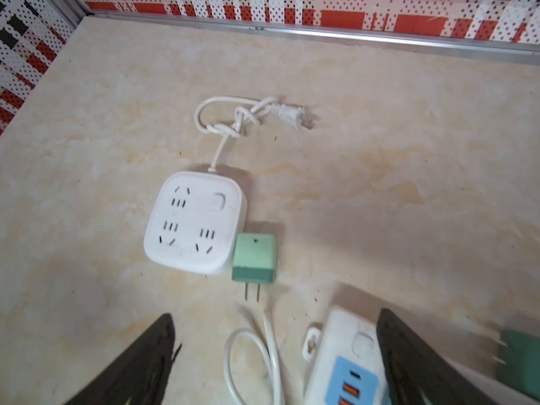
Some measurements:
<question>Dragging a cursor across the photo from the left edge to the right edge, which would it pass first, the long white power strip or the green plug?
(A) the green plug (B) the long white power strip</question>
<answer>(A)</answer>
<question>Pushing the green plug in a straight line until it touches the long white power strip: which way does the green plug travel in the camera's view, right or left?
(A) left (B) right</question>
<answer>(B)</answer>
<question>Ranking the objects by how close they appear to the image's bottom edge, closest first, does the white square socket block at (194, 221) rank above the long white power strip?
(A) yes (B) no</question>
<answer>(B)</answer>
